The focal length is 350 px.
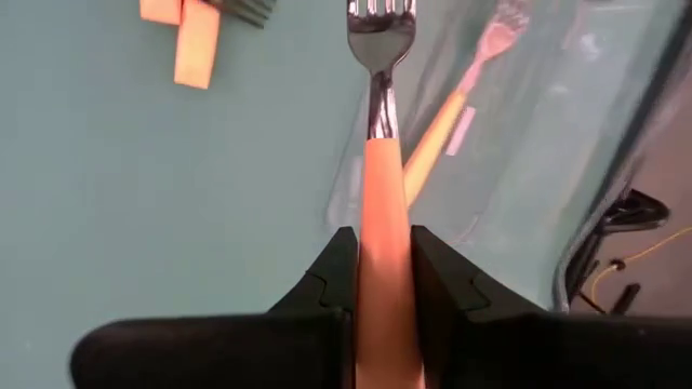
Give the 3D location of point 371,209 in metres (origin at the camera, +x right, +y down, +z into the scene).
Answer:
(0.007, 0.004, 0.098)

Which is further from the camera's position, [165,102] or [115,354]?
[165,102]

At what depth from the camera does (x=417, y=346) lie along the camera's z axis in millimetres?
84

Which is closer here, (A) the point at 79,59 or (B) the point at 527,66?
(A) the point at 79,59

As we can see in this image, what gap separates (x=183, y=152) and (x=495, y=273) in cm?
31.8

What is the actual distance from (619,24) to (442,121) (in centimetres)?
16.2

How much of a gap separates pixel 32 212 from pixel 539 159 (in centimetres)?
37.6

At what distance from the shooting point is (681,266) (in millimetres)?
2260

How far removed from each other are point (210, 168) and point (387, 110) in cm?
15.5

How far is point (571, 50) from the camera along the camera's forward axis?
26.6 cm

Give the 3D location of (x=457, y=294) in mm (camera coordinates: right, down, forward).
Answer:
(22, 19, 67)

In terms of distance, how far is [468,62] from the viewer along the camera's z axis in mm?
245

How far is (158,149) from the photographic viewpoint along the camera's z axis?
21.3cm

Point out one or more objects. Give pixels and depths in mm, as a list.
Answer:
- orange-handled fork (381, 162): 103 mm

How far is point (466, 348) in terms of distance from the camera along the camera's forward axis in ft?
0.20

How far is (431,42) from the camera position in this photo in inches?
9.13

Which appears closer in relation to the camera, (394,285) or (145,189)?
(394,285)

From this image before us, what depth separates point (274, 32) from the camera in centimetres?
20.2
